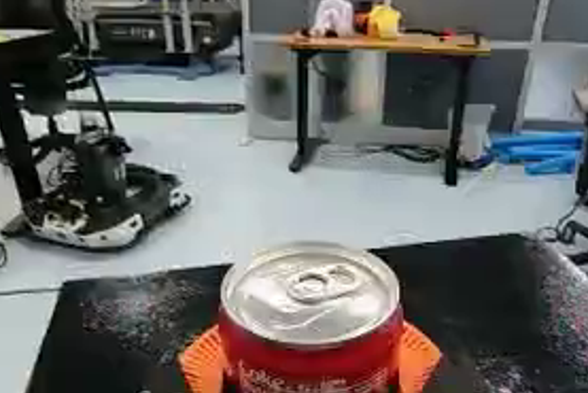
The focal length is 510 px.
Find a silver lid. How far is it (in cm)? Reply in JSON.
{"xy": [302, 294], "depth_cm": 16.5}
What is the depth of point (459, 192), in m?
2.673
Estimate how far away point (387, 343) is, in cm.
15.7
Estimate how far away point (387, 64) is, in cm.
298.2
